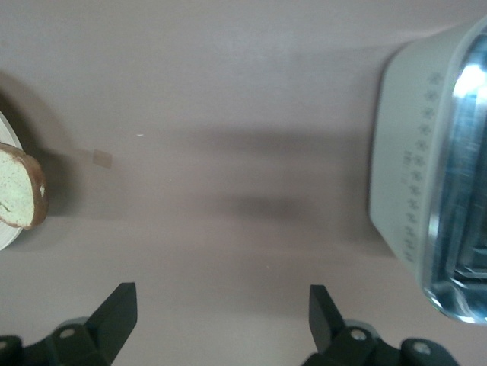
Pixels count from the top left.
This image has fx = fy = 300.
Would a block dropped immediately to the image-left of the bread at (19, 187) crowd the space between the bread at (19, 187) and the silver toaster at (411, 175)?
no
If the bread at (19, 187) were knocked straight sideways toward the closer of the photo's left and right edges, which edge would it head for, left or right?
left
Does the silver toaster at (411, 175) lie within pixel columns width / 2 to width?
yes
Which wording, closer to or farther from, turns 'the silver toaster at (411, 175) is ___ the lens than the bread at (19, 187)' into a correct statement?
closer to
